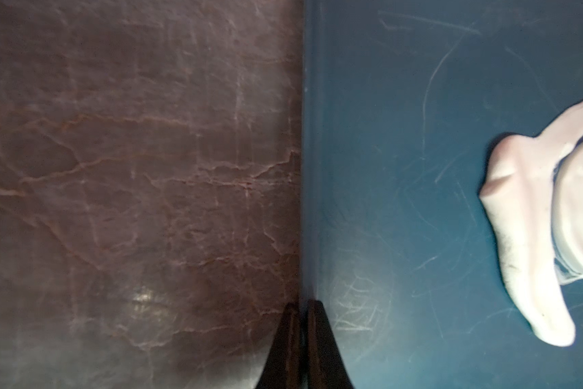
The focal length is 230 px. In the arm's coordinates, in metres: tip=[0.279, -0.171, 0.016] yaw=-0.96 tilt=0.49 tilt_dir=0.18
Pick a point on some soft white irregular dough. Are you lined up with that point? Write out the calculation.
Soft white irregular dough: at (515, 195)
Where the gripper would land: (302, 309)
Error right in the picture ≈ 0.097 m
Error up in the picture ≈ 0.044 m
Picture right, in the arm's axes = (cos(yaw), sin(yaw)) = (cos(-0.96), sin(-0.96)) = (0.574, -0.819)
Picture up, in the arm's axes = (-sin(yaw), cos(yaw)) = (0.819, 0.574)
Move = error right × picture right + error up × picture up = 0.097 × (0.574, -0.819) + 0.044 × (0.819, 0.574) = (0.092, -0.054) m
Goal = tip + move = (0.279, -0.171) + (0.092, -0.054) = (0.371, -0.225) m
Length of the move = √(0.092² + (-0.054)²) = 0.107 m
Lined up (within 0.02 m)? 0.107 ≥ 0.02, so no
